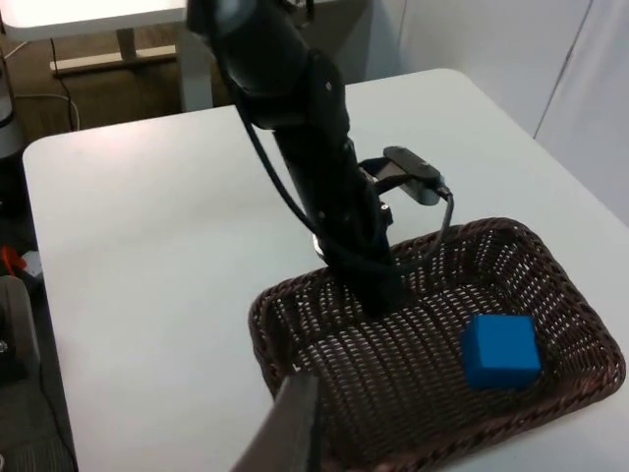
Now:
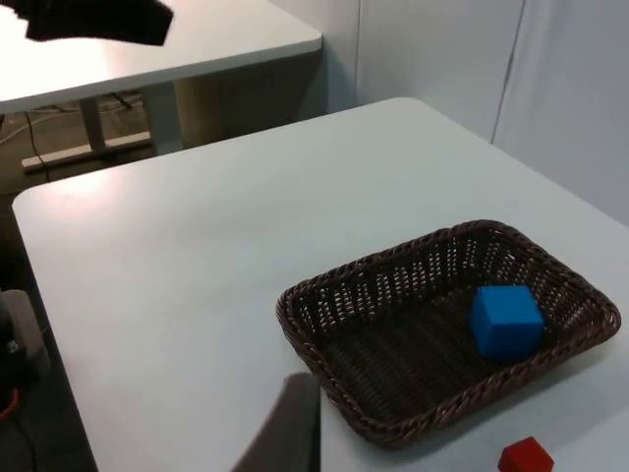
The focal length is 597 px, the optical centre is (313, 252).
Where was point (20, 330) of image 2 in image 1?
[11, 327]
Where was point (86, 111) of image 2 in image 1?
hidden
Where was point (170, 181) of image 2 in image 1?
[188, 146]
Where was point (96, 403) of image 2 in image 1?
[86, 399]
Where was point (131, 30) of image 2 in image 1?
moved
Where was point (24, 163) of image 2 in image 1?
[51, 66]
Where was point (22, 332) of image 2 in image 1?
[13, 330]
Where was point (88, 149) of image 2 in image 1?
[119, 58]
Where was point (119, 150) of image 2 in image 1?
[149, 62]
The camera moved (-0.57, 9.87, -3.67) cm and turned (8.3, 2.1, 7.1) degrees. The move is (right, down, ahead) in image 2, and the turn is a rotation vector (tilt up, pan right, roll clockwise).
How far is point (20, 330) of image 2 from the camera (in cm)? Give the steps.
Same point in image 1: (11, 327)
Lens distortion: small
Corrected for the turn = (11, 327) rotated by (-8.3, -2.1, -7.1) degrees = (-10, 460)
Shift in y = 460 - 330 = 130 px
Pixels from centre = 460 - 252 = 208 px
Depth = (focal length * move down - pixels from centre * move ahead) / shift = (597 * 9.87 - 208 * (-3.67)) / 130 = (5892.39 - (-763.36)) / 130 = 6655.75 / 130 = 51.2 cm
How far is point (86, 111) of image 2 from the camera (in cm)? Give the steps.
Same point in image 1: hidden, so can't triangulate
Estimated depth: about 228.4 cm
